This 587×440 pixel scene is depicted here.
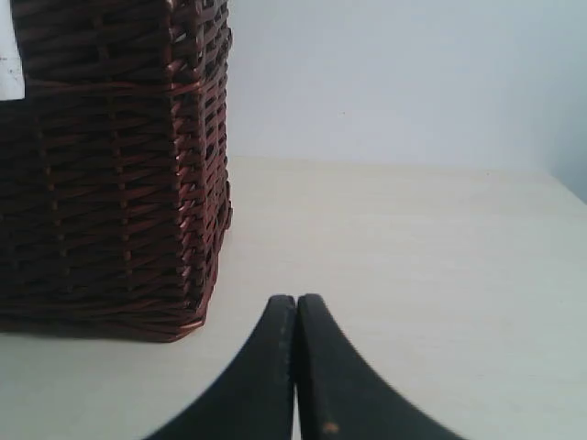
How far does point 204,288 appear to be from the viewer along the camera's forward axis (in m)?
0.366

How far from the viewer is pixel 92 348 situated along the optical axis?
345 millimetres

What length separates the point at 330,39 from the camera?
24.46 inches

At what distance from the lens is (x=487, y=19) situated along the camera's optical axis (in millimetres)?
610

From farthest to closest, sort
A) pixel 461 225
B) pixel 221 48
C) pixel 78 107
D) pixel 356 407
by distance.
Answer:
pixel 461 225 > pixel 221 48 > pixel 78 107 > pixel 356 407

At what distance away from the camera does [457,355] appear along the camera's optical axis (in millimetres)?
376

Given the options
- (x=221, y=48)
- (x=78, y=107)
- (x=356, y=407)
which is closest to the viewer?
(x=356, y=407)

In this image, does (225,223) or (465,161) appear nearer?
(225,223)

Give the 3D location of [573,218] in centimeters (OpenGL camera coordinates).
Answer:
(37.5, -2.2, -60.9)

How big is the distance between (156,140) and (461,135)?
53.8cm

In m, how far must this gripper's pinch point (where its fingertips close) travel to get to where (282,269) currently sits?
0.330

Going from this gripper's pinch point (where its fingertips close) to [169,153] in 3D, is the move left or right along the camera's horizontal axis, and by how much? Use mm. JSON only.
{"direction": "left", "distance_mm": 81}

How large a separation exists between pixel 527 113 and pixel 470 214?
20.7 cm

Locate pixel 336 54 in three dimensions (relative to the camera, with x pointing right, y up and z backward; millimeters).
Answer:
(61, 205, -631)

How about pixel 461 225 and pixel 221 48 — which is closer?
pixel 221 48

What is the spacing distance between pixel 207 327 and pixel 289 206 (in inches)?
8.78

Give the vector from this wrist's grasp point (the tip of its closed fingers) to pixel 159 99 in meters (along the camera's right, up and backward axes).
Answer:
(-0.082, 0.096, -0.155)

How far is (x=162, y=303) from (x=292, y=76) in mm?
406

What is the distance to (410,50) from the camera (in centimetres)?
63.0

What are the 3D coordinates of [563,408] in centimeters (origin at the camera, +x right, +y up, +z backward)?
(20.3, -15.4, -34.0)

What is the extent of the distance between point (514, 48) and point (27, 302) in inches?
25.51

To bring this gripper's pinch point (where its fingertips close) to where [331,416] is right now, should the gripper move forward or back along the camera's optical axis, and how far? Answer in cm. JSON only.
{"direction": "back", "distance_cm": 5.4}

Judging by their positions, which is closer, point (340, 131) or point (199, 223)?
point (199, 223)

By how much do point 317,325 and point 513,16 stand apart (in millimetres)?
647

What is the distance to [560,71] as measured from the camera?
2.118 feet

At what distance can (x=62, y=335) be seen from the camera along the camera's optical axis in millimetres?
352

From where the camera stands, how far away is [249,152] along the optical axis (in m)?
0.706
